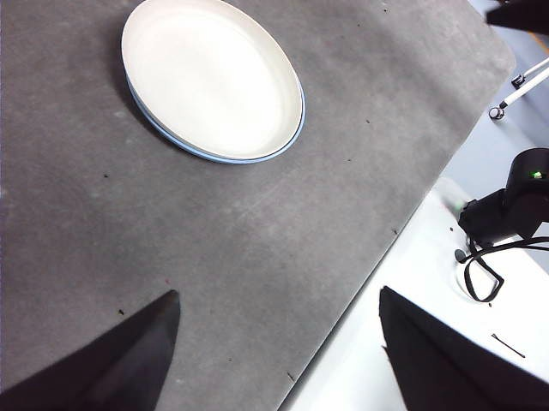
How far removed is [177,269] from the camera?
13.70 inches

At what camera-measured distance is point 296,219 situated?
424 millimetres

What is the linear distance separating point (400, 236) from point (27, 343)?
0.389 meters

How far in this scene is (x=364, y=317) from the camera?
41.2cm

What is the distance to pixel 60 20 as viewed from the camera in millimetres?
395

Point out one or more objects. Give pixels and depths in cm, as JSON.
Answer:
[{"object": "white plate", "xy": [210, 77], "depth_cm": 44.4}]

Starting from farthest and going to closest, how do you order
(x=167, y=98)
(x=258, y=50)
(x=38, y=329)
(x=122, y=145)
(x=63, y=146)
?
(x=258, y=50), (x=167, y=98), (x=122, y=145), (x=63, y=146), (x=38, y=329)

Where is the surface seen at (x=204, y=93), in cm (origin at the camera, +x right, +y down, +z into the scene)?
(-8.4, -12.5, 43.2)

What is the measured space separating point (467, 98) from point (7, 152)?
66.3 centimetres

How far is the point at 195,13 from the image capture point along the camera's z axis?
18.12 inches

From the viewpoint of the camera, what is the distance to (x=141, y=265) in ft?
1.101

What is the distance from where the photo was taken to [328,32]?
57.7 cm

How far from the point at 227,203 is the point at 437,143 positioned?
357mm

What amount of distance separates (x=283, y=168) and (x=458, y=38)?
51.9cm

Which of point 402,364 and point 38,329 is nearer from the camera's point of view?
point 402,364

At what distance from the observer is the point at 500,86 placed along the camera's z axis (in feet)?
2.418

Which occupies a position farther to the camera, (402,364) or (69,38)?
(69,38)

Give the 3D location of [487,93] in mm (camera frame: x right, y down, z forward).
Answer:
(372, -203, 706)
